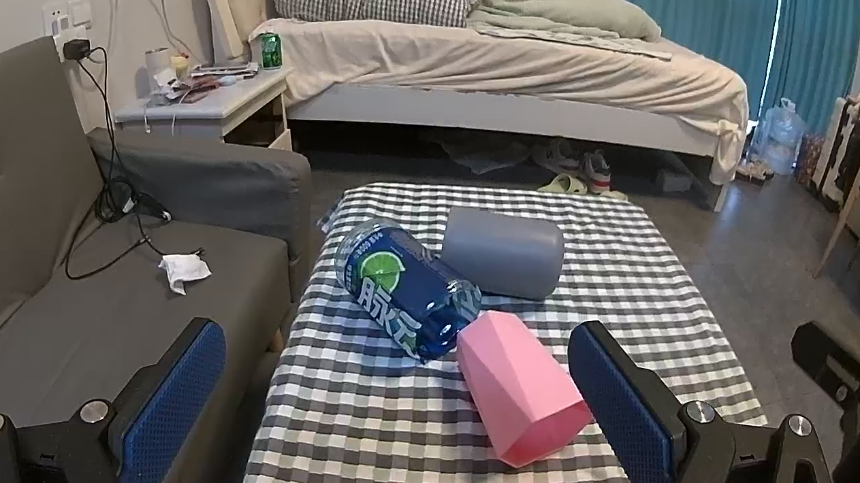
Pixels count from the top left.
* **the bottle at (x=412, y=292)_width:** 0.065 metres.
